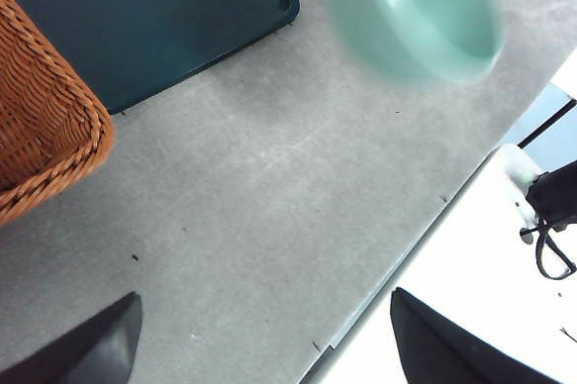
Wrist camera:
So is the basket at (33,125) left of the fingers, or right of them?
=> left
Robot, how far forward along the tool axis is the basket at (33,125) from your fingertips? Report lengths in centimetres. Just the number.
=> 21.9
